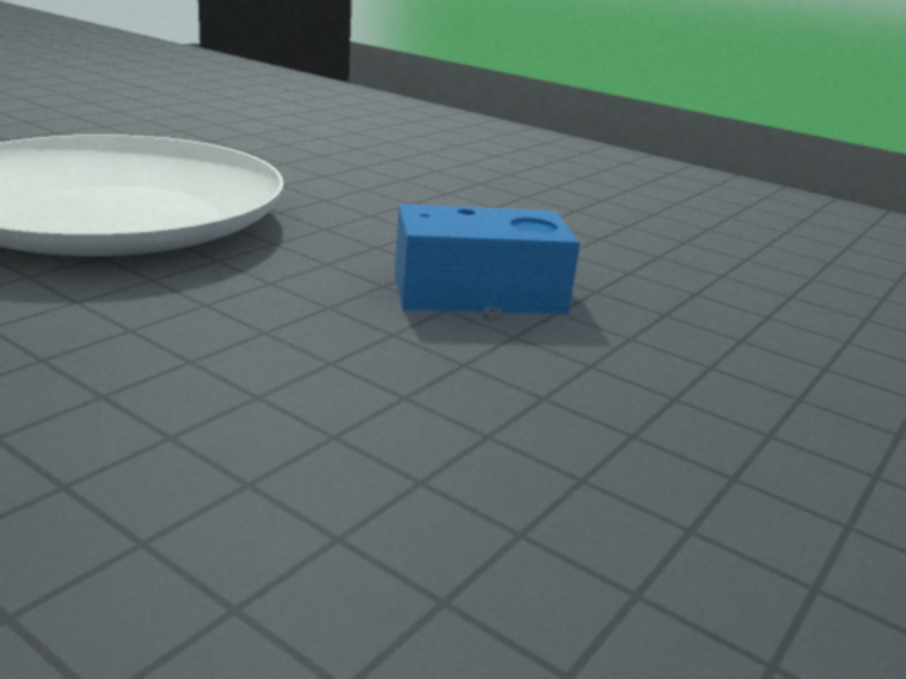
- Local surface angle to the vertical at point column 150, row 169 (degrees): 66
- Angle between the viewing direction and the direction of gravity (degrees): 64
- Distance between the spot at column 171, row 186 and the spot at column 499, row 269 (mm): 308
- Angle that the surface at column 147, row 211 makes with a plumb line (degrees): 90
